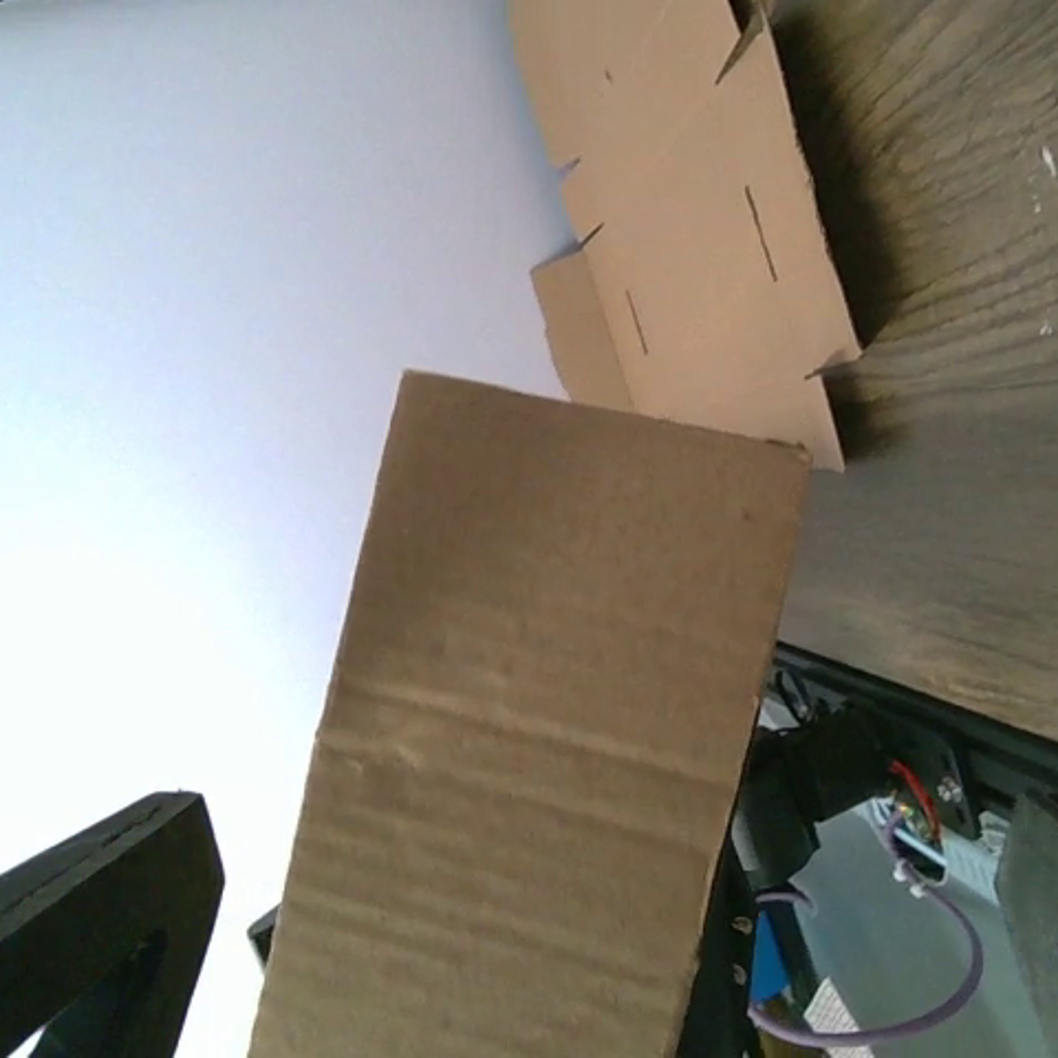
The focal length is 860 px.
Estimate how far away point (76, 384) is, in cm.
73.1
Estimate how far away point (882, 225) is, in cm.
41.6
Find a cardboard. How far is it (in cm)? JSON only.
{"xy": [565, 607], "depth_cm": 10.0}
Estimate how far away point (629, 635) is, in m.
0.10
